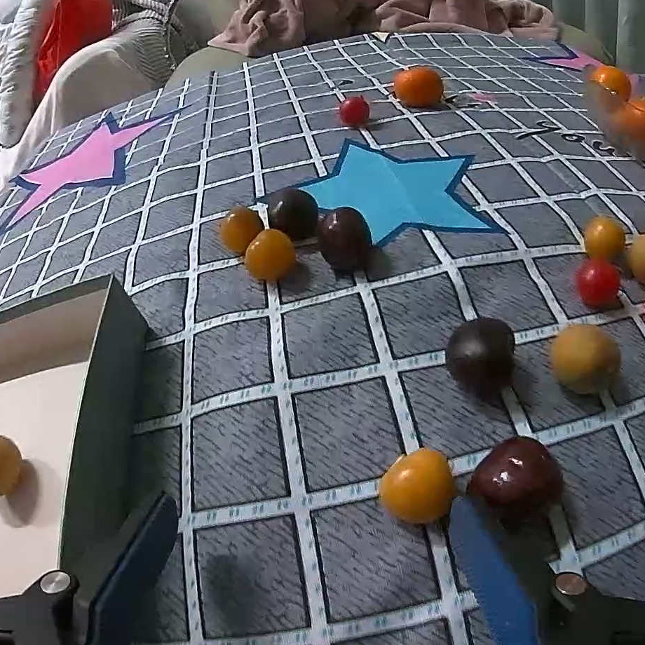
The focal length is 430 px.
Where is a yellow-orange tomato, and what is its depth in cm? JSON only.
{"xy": [417, 488], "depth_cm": 11.6}
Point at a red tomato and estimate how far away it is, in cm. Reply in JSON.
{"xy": [596, 279], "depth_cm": 14.8}
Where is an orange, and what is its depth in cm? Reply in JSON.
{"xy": [417, 86], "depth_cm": 26.5}
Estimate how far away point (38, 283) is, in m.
0.24
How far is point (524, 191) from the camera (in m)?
0.21
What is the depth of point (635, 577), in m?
0.10
